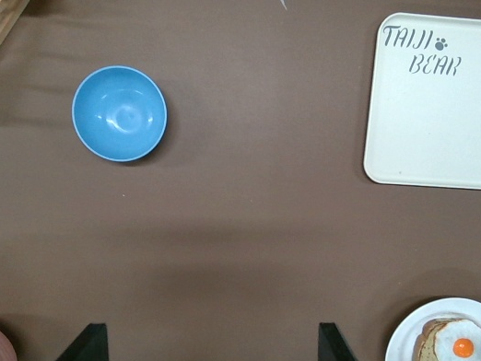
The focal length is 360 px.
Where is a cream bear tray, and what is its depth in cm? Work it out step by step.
Position in the image: (448, 126)
Edges: (445, 186), (455, 18)
Size in the image = √((455 − 445)² + (186 − 18)²) = 168 px
Physical size ≈ 26.5 cm
Depth = focal length × physical size ÷ size in the image = 360 × 26.5 ÷ 168 = 56.8 cm
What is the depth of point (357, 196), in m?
0.590
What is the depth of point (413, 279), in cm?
61.3
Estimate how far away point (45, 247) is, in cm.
58.4
